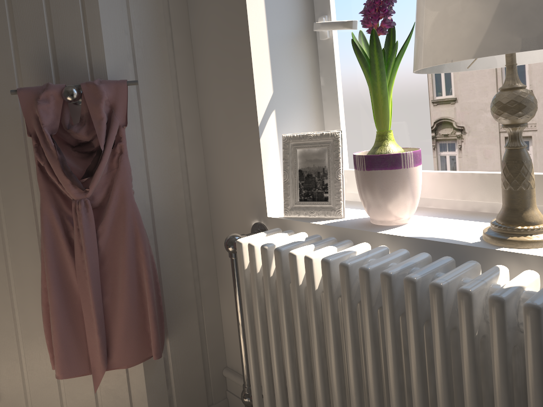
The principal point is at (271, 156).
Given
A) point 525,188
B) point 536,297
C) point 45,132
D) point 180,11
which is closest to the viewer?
point 536,297

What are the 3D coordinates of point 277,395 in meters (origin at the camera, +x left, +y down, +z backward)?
(-0.01, 0.56, -1.09)

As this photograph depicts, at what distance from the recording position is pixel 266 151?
4.26ft

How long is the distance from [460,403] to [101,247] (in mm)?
967

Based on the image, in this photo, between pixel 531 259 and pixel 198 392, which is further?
pixel 198 392

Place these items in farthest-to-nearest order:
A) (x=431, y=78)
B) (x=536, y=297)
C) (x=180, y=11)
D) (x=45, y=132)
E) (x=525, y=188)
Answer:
(x=180, y=11) → (x=45, y=132) → (x=431, y=78) → (x=525, y=188) → (x=536, y=297)

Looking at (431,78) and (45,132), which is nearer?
(431,78)

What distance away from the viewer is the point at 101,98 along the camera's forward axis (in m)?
1.26

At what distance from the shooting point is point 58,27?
130 centimetres

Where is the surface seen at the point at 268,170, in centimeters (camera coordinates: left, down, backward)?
(1, 4, -130)

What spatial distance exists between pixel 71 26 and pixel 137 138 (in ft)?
1.16

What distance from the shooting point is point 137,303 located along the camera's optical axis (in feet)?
4.37

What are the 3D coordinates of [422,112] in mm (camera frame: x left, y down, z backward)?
(-383, -111, -1183)

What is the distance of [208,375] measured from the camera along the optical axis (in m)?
1.52

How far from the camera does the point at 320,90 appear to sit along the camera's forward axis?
1441 millimetres

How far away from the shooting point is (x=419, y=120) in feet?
3.91

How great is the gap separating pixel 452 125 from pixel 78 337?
1151 millimetres

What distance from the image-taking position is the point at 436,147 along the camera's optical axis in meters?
1.17

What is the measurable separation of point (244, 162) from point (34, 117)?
0.58m

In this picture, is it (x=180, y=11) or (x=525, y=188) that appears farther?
(x=180, y=11)

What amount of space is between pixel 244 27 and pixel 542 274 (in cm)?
91

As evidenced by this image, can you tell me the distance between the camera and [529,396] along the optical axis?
0.65 meters

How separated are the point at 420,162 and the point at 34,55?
1.08 meters
